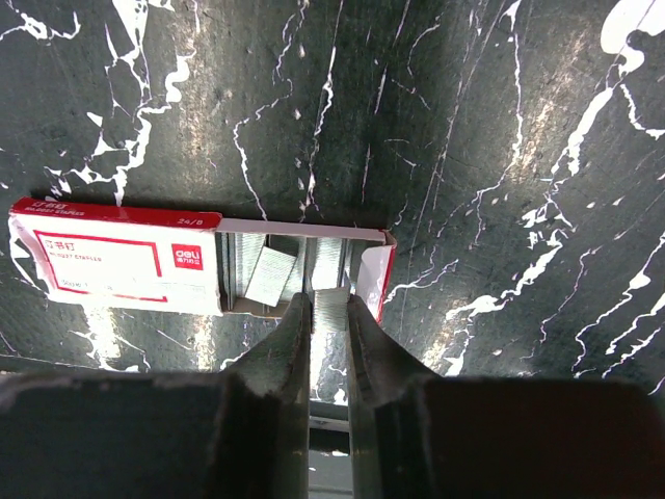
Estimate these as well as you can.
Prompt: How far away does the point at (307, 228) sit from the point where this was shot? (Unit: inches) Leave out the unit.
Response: 5.5

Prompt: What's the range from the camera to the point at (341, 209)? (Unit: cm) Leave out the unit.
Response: 13.8

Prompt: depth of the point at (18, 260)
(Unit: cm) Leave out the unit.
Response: 15.6

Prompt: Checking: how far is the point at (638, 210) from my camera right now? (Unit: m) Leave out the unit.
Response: 0.134

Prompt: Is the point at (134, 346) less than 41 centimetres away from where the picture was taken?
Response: yes

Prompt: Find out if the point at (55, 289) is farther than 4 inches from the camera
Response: yes

